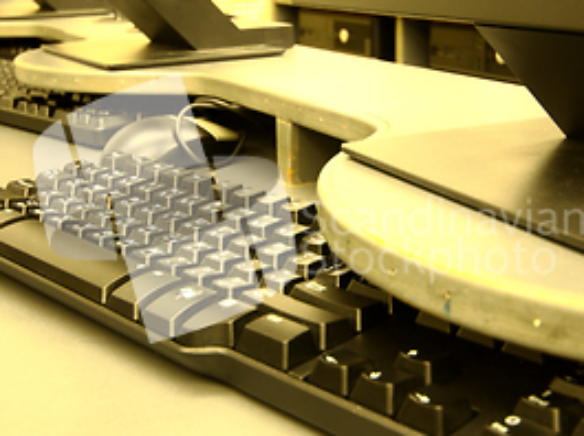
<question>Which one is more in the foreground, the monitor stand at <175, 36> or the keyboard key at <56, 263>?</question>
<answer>the keyboard key</answer>
